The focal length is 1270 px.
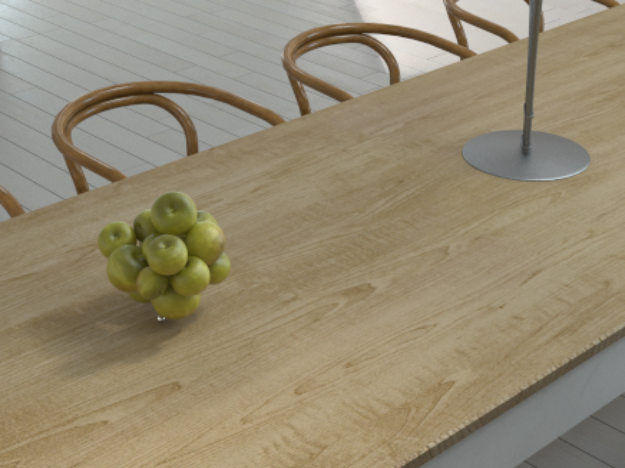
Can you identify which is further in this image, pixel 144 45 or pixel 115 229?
pixel 144 45

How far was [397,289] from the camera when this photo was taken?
2163mm

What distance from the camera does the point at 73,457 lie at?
1757mm

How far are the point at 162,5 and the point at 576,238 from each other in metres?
4.34

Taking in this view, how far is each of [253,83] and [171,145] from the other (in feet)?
2.35

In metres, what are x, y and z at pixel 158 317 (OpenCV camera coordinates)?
(-0.25, 0.13, 2.06)

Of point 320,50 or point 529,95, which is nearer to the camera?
point 529,95

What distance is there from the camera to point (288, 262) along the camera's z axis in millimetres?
2249

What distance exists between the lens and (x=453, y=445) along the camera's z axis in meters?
1.90

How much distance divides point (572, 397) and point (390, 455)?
466 millimetres

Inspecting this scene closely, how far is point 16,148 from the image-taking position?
4710 millimetres

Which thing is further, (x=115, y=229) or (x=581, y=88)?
(x=581, y=88)

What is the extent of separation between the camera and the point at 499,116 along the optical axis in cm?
286

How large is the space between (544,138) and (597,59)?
588 mm

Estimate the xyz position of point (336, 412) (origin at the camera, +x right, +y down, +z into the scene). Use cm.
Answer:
(3, 26, 185)

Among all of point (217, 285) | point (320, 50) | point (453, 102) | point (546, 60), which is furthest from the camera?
point (320, 50)

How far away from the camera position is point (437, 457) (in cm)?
188

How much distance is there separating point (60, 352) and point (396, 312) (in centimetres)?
54

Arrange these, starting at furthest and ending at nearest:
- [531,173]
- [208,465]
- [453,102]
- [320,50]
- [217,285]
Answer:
[320,50] > [453,102] > [531,173] > [217,285] > [208,465]

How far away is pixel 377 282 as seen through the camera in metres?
2.18

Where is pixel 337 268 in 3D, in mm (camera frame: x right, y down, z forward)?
(44, 59, 2229)

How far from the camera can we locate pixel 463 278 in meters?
2.20

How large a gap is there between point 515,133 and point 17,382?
1284 mm
